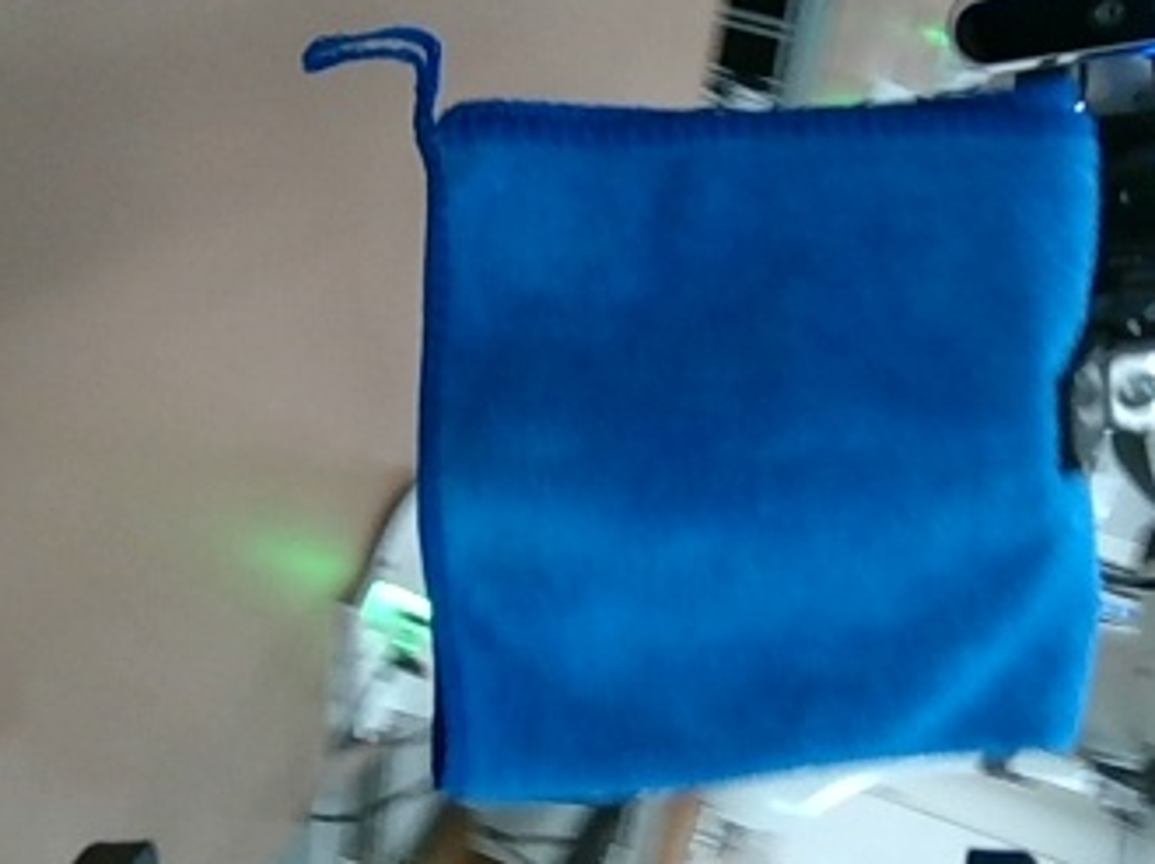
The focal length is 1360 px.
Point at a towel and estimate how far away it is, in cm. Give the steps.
Location: (757, 522)
Edge pixels: (701, 113), (701, 785)
Size in the image = 785 − 113 = 672 px
Physical size ≈ 13.6 cm
Depth = focal length × physical size / size in the image = 1360 × 13.6 / 672 = 27.5 cm
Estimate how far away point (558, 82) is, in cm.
116.3
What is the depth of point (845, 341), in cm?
27.3
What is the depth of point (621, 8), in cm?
126.4
